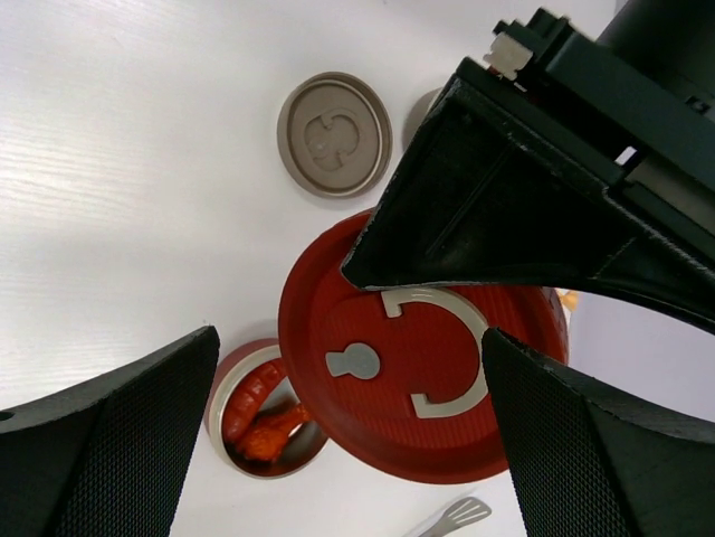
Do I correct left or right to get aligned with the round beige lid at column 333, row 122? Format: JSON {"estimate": "left"}
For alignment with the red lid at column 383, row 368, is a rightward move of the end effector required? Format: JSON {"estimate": true}
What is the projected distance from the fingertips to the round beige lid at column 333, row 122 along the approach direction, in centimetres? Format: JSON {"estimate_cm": 29.7}
